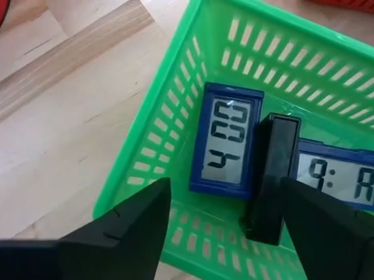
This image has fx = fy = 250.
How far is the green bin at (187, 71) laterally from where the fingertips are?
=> Left 2 centimeters.
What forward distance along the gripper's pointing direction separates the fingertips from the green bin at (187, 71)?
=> 3 centimeters.
